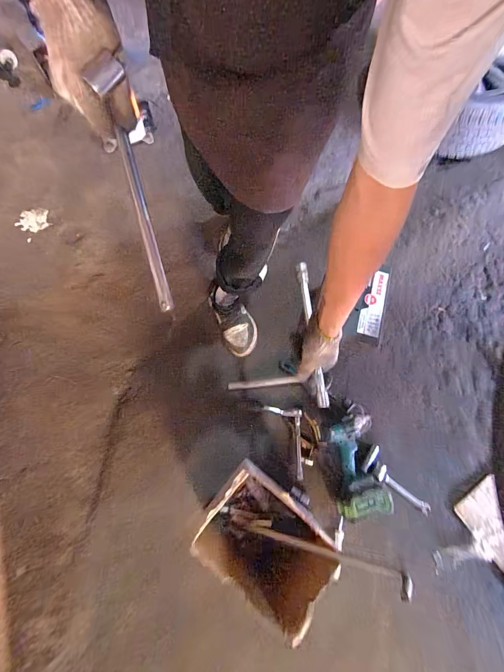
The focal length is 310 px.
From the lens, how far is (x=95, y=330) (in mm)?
1176

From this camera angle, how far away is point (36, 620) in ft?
2.737

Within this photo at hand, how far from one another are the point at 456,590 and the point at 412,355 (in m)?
0.678

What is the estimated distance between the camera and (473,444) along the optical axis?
0.987 m

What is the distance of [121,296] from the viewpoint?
4.059ft

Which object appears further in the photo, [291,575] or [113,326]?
[113,326]

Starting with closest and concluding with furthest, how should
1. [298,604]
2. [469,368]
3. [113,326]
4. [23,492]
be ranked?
[298,604], [23,492], [469,368], [113,326]

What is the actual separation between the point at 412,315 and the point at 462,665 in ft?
3.237

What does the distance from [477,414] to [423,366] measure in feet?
0.708

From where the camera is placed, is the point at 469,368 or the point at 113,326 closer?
the point at 469,368

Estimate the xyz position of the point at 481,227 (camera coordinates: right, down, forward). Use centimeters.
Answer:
(96.7, -45.5, 130.6)

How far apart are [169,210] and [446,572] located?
63.61 inches

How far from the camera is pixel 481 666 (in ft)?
2.620

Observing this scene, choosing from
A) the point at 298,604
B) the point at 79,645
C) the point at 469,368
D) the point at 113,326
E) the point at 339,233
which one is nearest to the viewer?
the point at 339,233

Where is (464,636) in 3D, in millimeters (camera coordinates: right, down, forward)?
(564, 799, 824)

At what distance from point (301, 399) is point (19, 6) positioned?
2.146 m

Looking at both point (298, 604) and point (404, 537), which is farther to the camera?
point (404, 537)

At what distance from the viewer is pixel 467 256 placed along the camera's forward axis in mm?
1244

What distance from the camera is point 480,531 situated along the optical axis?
34.84 inches

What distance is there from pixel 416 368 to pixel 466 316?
0.289 meters

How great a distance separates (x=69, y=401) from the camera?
42.60 inches

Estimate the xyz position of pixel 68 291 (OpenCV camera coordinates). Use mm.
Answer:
(-696, -168, 1179)

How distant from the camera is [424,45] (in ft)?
0.607
